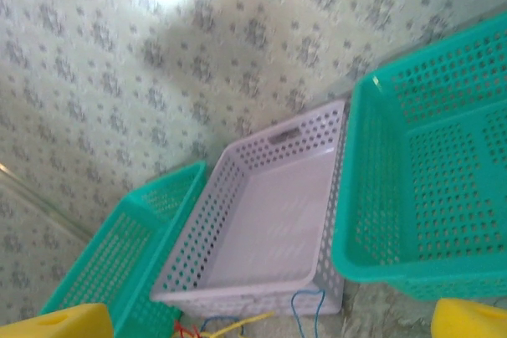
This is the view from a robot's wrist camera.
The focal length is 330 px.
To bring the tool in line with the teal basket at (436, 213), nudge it right.
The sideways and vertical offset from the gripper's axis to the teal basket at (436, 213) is 19.2 cm right and 10.8 cm down.
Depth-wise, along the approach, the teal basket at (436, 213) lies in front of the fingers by 25.7 cm.
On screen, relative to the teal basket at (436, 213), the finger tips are lower.
